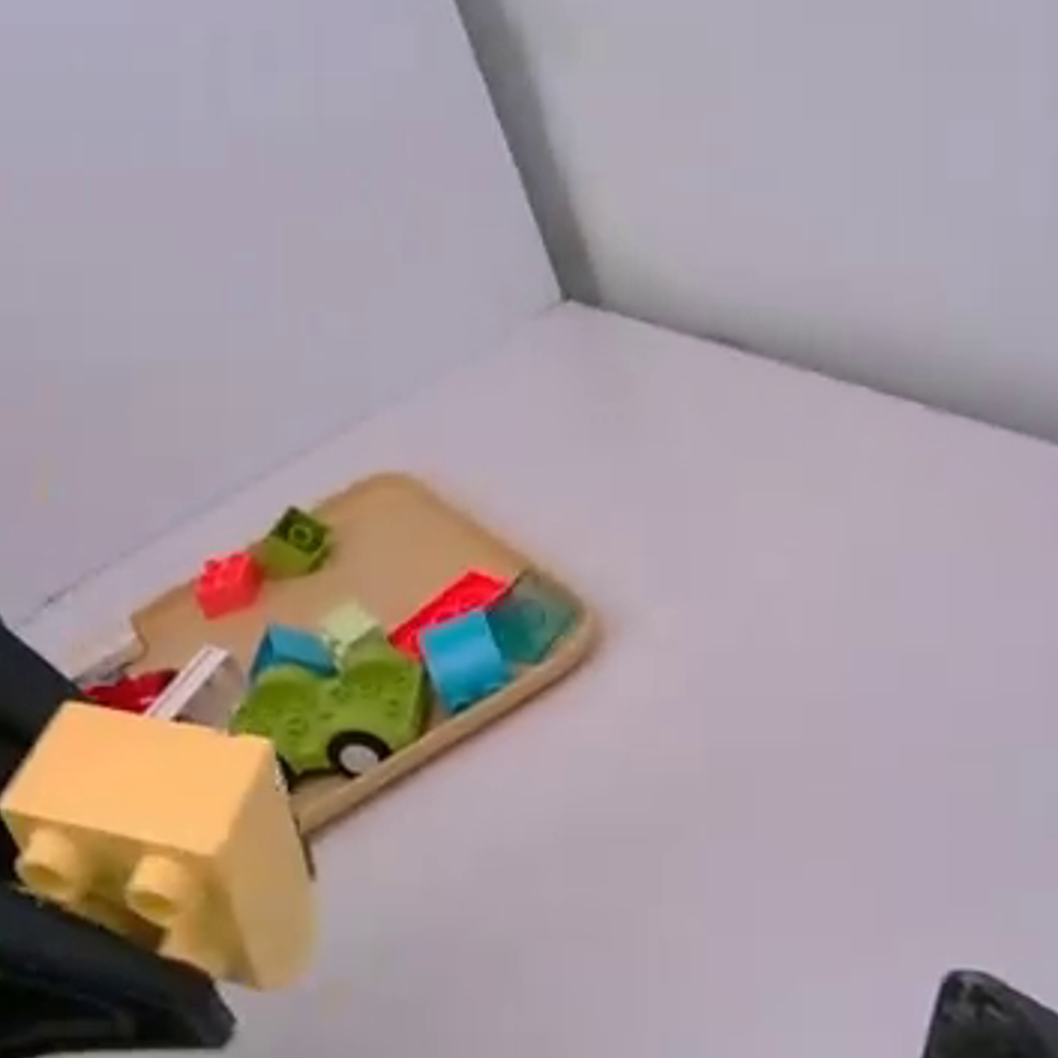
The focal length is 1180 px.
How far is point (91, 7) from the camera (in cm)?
68.3
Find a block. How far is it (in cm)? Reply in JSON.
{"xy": [154, 831], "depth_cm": 14.9}
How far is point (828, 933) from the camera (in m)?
0.364
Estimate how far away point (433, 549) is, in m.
0.648
